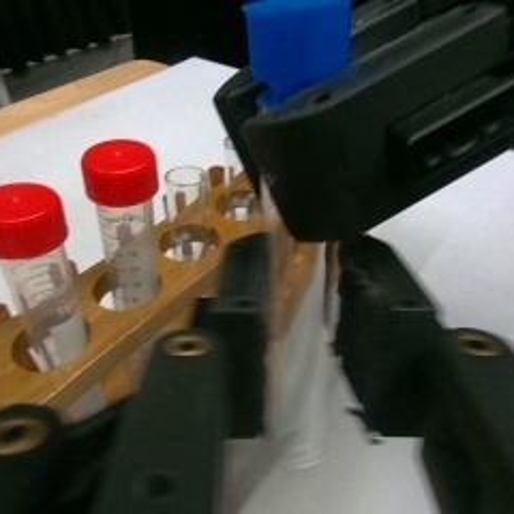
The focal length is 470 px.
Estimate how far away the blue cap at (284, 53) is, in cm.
7.4
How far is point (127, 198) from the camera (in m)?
0.129
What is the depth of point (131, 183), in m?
0.127
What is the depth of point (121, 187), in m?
0.126
